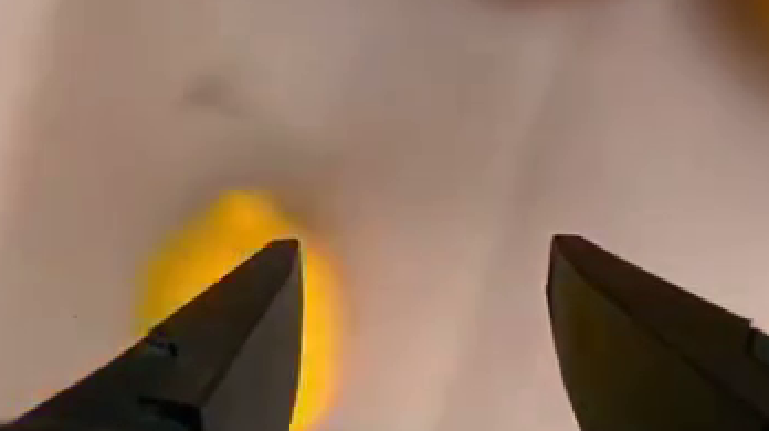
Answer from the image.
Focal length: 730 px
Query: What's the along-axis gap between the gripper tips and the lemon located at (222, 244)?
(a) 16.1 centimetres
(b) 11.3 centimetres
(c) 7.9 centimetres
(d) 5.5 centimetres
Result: (c) 7.9 centimetres
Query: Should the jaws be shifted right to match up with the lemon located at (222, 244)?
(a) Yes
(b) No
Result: (b) No
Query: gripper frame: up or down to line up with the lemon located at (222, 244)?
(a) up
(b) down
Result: (b) down
